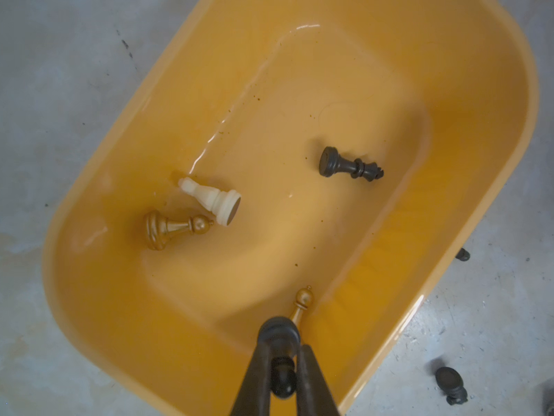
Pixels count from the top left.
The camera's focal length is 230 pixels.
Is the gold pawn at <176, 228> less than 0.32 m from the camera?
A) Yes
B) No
A
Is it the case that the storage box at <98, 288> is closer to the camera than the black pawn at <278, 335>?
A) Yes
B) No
B
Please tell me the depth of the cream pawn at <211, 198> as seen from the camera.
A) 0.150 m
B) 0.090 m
A
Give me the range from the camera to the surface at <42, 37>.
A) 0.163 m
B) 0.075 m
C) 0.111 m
A
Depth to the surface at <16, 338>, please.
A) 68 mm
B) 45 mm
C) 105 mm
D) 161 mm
D
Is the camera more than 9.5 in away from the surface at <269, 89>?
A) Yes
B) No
B
